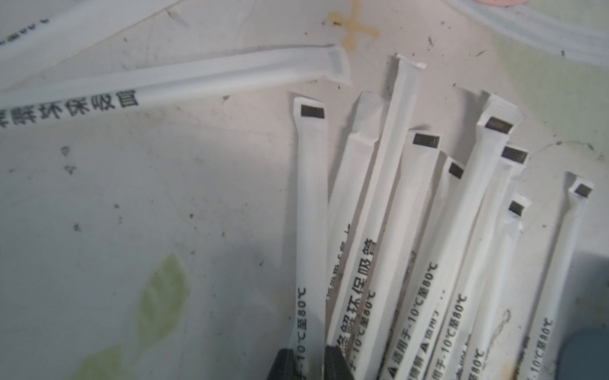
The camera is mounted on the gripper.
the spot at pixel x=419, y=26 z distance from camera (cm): 12.4
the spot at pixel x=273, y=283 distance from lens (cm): 10.0
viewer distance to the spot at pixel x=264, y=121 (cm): 10.7
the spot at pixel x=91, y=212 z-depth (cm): 9.3
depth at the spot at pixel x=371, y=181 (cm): 11.1
